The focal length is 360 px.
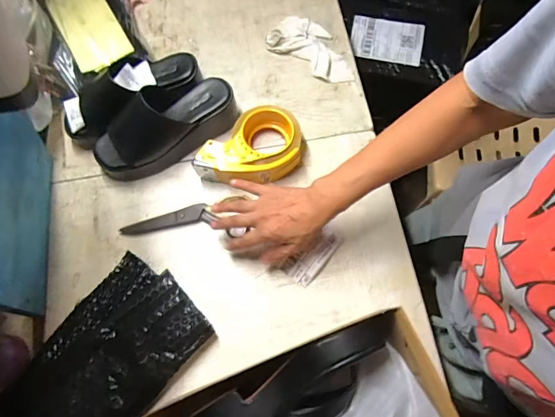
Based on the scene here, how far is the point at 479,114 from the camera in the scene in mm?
348

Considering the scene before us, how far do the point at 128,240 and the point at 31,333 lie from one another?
180mm

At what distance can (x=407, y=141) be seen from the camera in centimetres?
38.1

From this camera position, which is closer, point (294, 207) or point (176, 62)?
point (294, 207)

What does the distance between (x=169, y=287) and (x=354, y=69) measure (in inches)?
18.73

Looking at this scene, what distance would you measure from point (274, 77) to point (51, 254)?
46.6 cm

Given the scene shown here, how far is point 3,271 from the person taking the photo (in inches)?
14.99

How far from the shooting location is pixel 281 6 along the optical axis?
67.0 centimetres

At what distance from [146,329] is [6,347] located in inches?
7.67

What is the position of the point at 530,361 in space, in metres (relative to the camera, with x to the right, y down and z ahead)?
(0.191, 0.116, 0.273)

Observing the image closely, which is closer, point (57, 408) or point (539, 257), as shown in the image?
point (539, 257)

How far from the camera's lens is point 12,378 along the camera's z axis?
0.472 meters

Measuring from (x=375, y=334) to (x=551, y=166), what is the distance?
25.3cm

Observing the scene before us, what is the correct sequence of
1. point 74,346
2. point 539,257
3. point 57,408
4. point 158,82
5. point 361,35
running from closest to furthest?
point 539,257
point 57,408
point 74,346
point 158,82
point 361,35

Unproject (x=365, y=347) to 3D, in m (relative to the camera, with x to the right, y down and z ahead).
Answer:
(0.098, 0.155, 0.401)

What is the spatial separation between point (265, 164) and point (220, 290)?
19.9 centimetres

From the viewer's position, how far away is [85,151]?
603 millimetres

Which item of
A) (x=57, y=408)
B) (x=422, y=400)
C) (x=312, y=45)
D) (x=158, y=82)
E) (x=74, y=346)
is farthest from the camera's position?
(x=312, y=45)

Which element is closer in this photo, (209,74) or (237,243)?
(237,243)

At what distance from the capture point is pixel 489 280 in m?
0.293

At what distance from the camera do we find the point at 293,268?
1.749 feet

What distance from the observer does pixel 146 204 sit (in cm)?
57.5

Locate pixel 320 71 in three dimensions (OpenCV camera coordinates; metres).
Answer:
(0.074, -0.239, 0.627)
